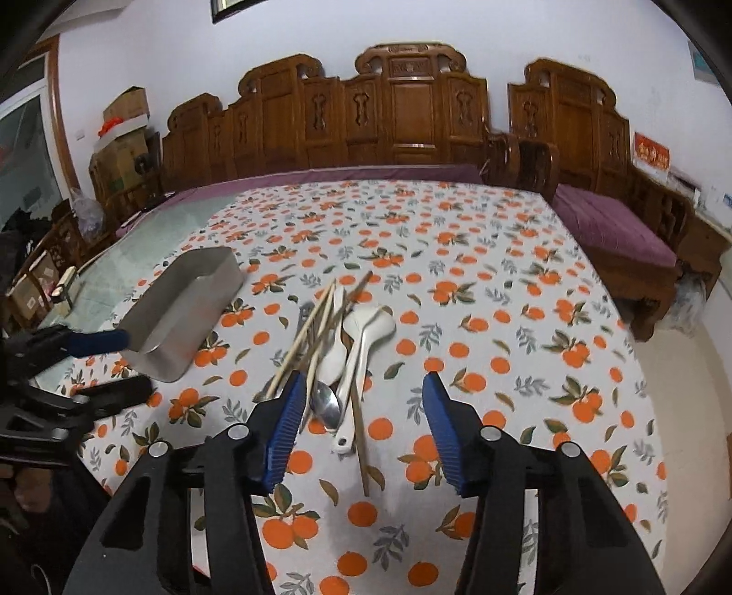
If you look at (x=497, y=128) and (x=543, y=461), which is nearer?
(x=543, y=461)

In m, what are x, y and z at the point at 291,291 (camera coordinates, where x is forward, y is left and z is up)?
(0.368, 0.097, 0.024)

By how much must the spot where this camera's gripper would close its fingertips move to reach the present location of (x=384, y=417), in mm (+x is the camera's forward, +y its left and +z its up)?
(98, -16, -55)

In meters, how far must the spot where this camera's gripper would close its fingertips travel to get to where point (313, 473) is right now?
0.12

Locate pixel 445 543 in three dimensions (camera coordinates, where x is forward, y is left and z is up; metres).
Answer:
(0.142, -0.057, -0.166)

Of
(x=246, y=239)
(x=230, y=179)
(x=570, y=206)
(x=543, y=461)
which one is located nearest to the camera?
(x=543, y=461)

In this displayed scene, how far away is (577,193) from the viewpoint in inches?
34.14

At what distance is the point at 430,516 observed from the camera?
16.0 centimetres

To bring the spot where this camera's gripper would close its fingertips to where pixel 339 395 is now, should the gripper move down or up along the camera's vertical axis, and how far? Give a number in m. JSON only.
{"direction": "down", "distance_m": 0.038}

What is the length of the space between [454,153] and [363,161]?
0.43 metres

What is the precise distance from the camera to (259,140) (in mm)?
1283

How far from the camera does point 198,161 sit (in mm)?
1422

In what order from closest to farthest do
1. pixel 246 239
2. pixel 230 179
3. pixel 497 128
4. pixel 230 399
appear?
1. pixel 230 399
2. pixel 246 239
3. pixel 497 128
4. pixel 230 179

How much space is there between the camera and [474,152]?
1.06m

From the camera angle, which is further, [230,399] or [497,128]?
[497,128]

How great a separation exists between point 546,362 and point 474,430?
22.4cm

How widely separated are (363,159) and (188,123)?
4.197ft

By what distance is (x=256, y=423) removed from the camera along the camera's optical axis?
8.4 cm

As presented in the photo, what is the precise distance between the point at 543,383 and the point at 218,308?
1.284ft

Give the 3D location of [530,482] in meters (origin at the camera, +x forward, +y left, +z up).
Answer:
(0.061, -0.050, -0.052)

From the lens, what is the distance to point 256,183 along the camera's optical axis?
1229 millimetres

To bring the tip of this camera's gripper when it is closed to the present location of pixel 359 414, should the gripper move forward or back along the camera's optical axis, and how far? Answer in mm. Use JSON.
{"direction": "forward", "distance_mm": 101}

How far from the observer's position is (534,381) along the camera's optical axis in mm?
232

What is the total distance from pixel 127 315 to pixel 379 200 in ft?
1.71

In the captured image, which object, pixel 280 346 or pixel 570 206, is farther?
pixel 570 206

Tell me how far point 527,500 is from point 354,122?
1.44 m

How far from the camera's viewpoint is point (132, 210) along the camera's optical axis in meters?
1.34
